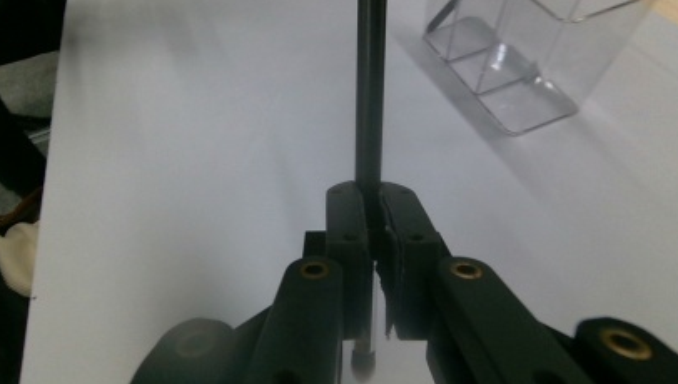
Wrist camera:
**camera to point (465,174) distance pls**
23.4 centimeters.

**the depth at point (568,219)?**
21.1 centimeters.

**Point (488,57) and point (121,54): how much farther off is the second one?**
10.1 centimeters.

**Report the depth value at point (480,141).**
24.6 centimeters.

**50 centimeters — is point (314,222) closer than that to the camera? Yes or no?**
Yes.

**Give the 3D distance separating point (480,141) and point (488,57).**
5.4 centimeters.

**How far from point (121,54) is point (465,174)?**
32.5 centimeters.

**How far away from the viewer does point (672,104) sit?**
24.6 centimeters.

